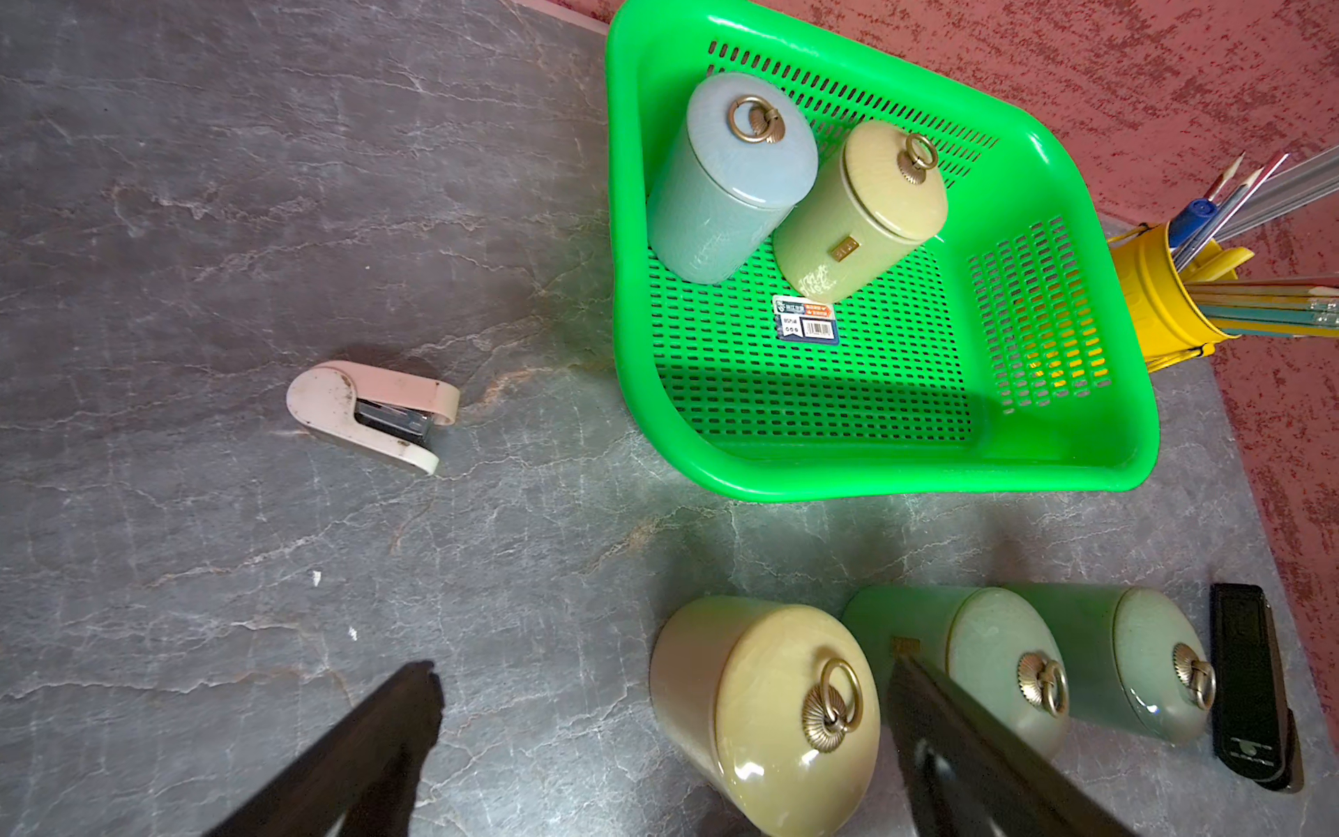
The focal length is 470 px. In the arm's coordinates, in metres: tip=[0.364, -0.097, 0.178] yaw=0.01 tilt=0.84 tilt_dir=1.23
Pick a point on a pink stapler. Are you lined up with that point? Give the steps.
Pink stapler: at (374, 408)
Spot straight below the gripper: (550, 617)
Gap right in the picture ≈ -0.090 m
Gap up in the picture ≈ 0.090 m
Picture right, in the arm's axes = (cos(yaw), sin(yaw)) = (cos(0.01), sin(0.01)) = (1.000, 0.010)
Picture up, in the arm's axes = (-sin(yaw), cos(yaw)) = (-0.010, 1.000)
Move = gap right × picture right + gap up × picture up = -0.090 × (1.000, 0.010) + 0.090 × (-0.010, 1.000) = (-0.091, 0.089) m
Goal = tip + move = (0.364, -0.097) + (-0.091, 0.089) = (0.273, -0.008) m
Length of the move = √((-0.091)² + 0.089²) = 0.127 m
Lined up (within 0.02 m)? 0.127 ≥ 0.02, so no
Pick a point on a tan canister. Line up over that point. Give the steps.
Tan canister: at (872, 210)
Spot straight below the gripper: (550, 617)
Gap right in the picture ≈ 0.159 m
Gap up in the picture ≈ 0.209 m
Picture right, in the arm's axes = (cos(yaw), sin(yaw)) = (cos(0.01), sin(0.01)) = (1.000, 0.010)
Picture up, in the arm's axes = (-sin(yaw), cos(yaw)) = (-0.010, 1.000)
Move = gap right × picture right + gap up × picture up = 0.159 × (1.000, 0.010) + 0.209 × (-0.010, 1.000) = (0.157, 0.211) m
Goal = tip + move = (0.364, -0.097) + (0.157, 0.211) = (0.521, 0.114) m
Length of the move = √(0.157² + 0.211²) = 0.263 m
Lined up to begin with (within 0.02 m)? 0.263 ≥ 0.02, so no
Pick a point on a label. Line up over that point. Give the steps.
Label: at (806, 321)
Spot straight below the gripper: (550, 617)
Gap right in the picture ≈ 0.175 m
Gap up in the picture ≈ 0.188 m
Picture right, in the arm's axes = (cos(yaw), sin(yaw)) = (cos(0.01), sin(0.01)) = (1.000, 0.010)
Picture up, in the arm's axes = (-sin(yaw), cos(yaw)) = (-0.010, 1.000)
Move = gap right × picture right + gap up × picture up = 0.175 × (1.000, 0.010) + 0.188 × (-0.010, 1.000) = (0.173, 0.190) m
Goal = tip + move = (0.364, -0.097) + (0.173, 0.190) = (0.537, 0.093) m
Length of the move = √(0.173² + 0.190²) = 0.257 m
Lined up to begin with (within 0.02 m)? 0.257 ≥ 0.02, so no
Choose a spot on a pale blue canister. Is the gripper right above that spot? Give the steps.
Pale blue canister: at (741, 167)
Spot straight below the gripper: (550, 617)
Gap right in the picture ≈ 0.070 m
Gap up in the picture ≈ 0.206 m
Picture right, in the arm's axes = (cos(yaw), sin(yaw)) = (cos(0.01), sin(0.01)) = (1.000, 0.010)
Picture up, in the arm's axes = (-sin(yaw), cos(yaw)) = (-0.010, 1.000)
Move = gap right × picture right + gap up × picture up = 0.070 × (1.000, 0.010) + 0.206 × (-0.010, 1.000) = (0.068, 0.207) m
Goal = tip + move = (0.364, -0.097) + (0.068, 0.207) = (0.432, 0.110) m
Length of the move = √(0.068² + 0.207²) = 0.218 m
Lined up (within 0.02 m)? 0.218 ≥ 0.02, so no
